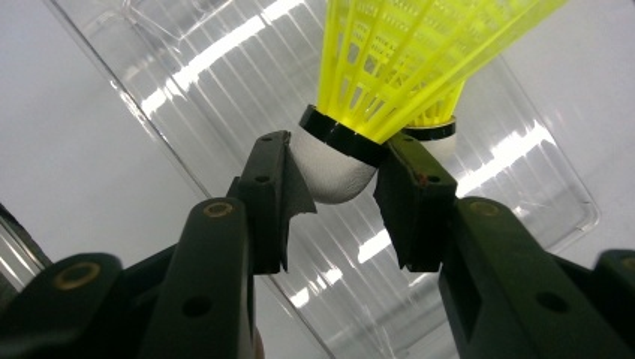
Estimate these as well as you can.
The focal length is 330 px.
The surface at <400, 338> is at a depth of 19.0 centimetres.
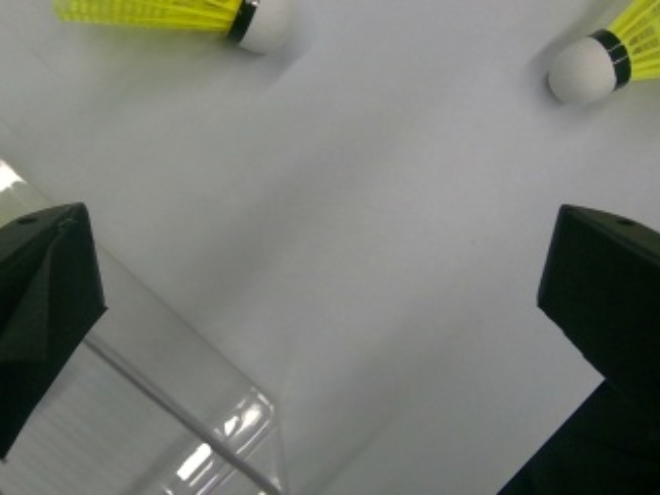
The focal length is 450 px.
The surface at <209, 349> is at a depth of 19.2 centimetres.
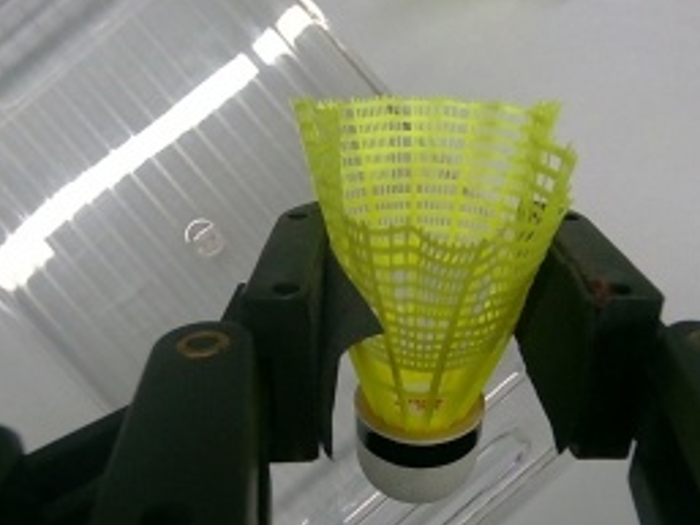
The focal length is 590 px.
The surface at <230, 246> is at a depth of 23.9 centimetres.
